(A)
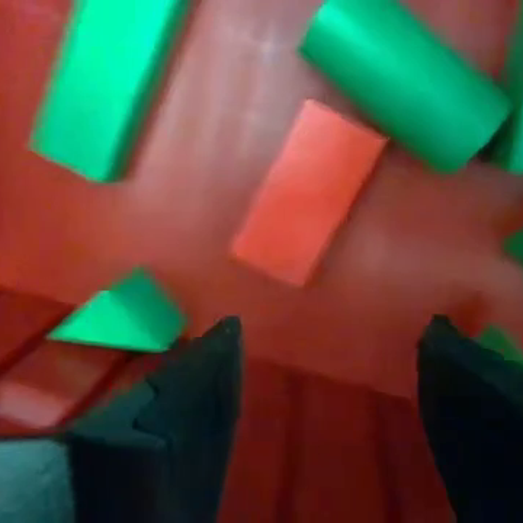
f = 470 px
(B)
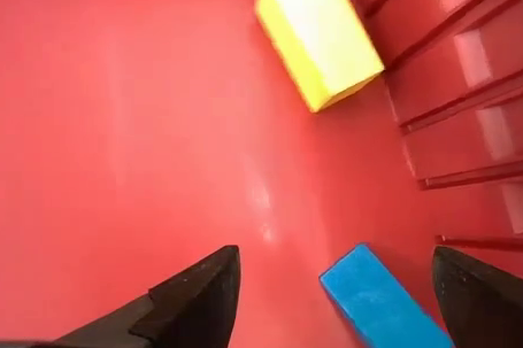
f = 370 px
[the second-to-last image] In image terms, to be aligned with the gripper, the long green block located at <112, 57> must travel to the right.
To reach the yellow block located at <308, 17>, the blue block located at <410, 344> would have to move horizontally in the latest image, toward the left.
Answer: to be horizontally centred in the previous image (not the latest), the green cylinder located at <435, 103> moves left.
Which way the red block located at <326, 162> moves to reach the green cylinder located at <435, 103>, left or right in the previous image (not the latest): right.
